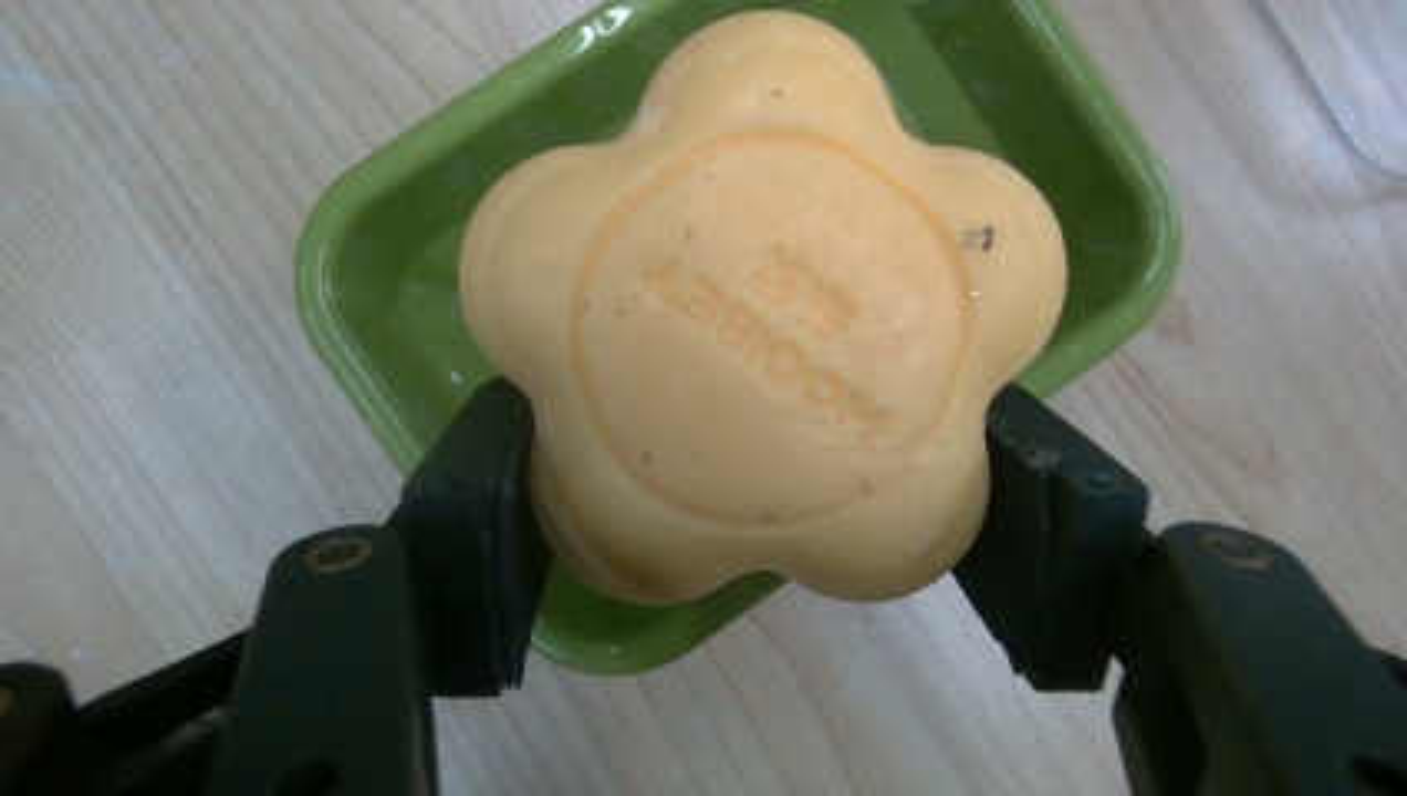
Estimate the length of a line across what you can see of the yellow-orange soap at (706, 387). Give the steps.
Physical size ≈ 6.2 cm
Edge pixels: (537, 513), (1003, 166)
Apparent size = √((1003 - 537)² + (513 - 166)²) = 581 px
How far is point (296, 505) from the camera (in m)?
0.140
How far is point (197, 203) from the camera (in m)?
0.141
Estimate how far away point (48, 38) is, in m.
0.142
